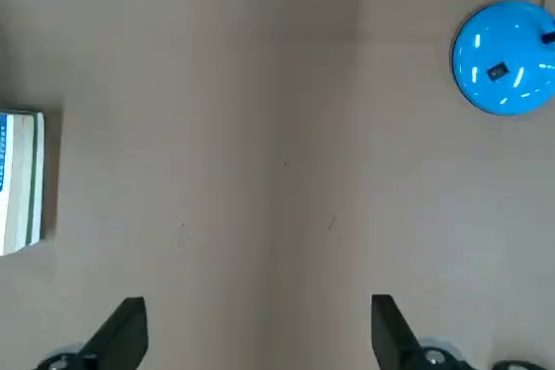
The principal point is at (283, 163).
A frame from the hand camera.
Query: Please report the offset of the blue lamp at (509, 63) from the fingertips as a signed x, y, z triple in centimetres along the camera axes x right, y down, z forward.
Result: [28.1, -17.5, 30.1]
Query: If the gripper had to move its fingertip point to the book, what x, y, z displacement in centimetres along the camera axes (x right, y down, z forward) would that be?
Result: [-31.7, -8.3, 28.7]
